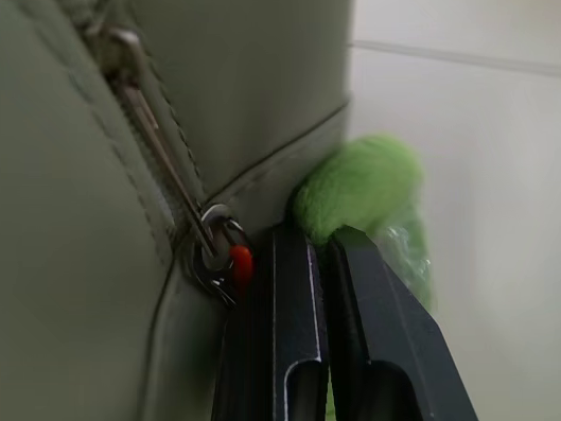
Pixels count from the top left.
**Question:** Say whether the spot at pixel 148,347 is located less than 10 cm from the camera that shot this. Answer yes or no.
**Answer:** yes

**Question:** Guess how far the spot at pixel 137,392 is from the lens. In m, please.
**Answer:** 0.067 m

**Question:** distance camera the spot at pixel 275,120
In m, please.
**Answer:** 0.080 m

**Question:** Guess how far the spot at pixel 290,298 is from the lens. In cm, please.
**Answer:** 6.7 cm

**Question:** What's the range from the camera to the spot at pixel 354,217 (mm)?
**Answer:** 92 mm

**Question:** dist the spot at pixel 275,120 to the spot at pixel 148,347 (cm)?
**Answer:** 4.6 cm

